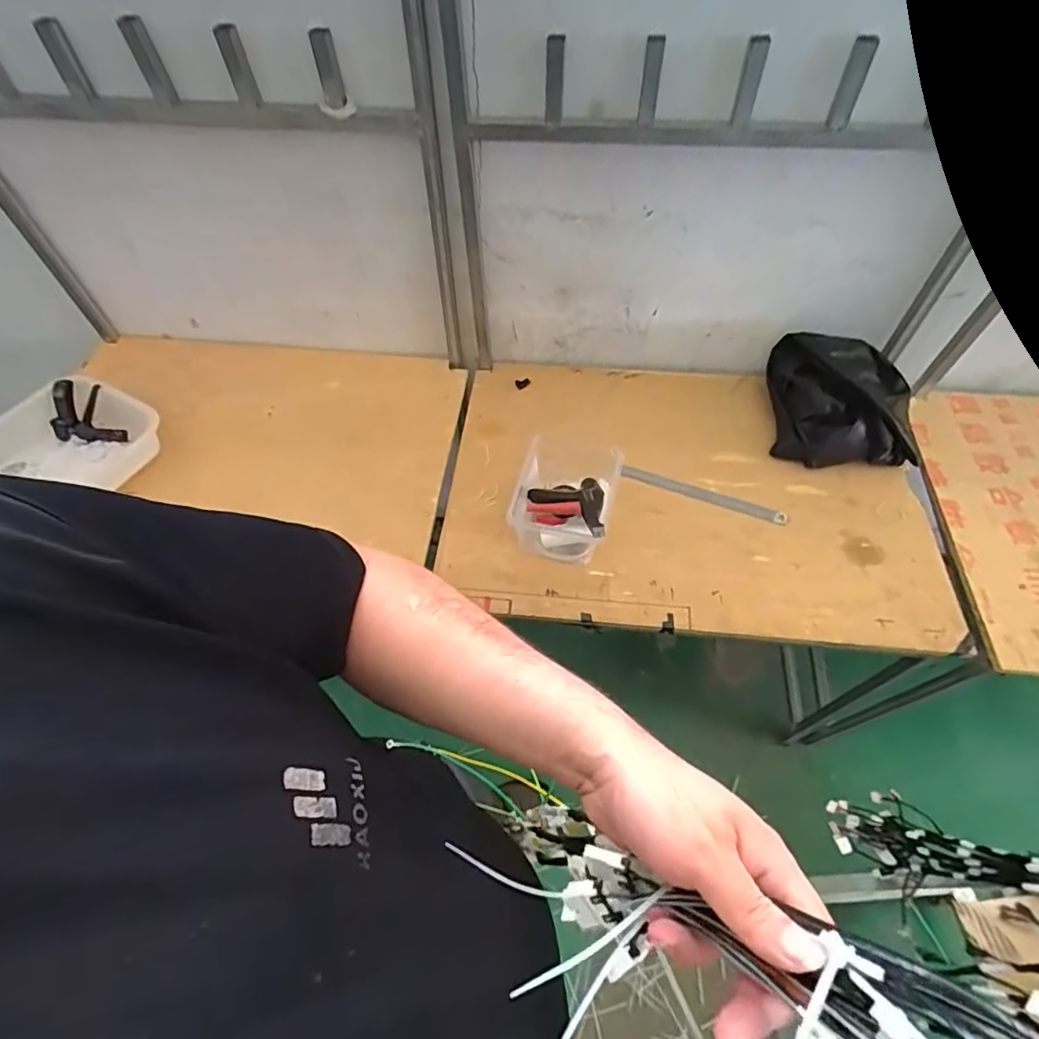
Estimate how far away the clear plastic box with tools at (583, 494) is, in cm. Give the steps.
Endpoints: (579, 439), (546, 557)
Physical size ≈ 21.6 cm
Size in pixels = √((579 - 546)² + (557 - 439)²) = 123 px
Focal length ≈ 550 px
Depth = focal length · physical size / size in pixels = 550 · 21.6 / 123 = 96.6 cm
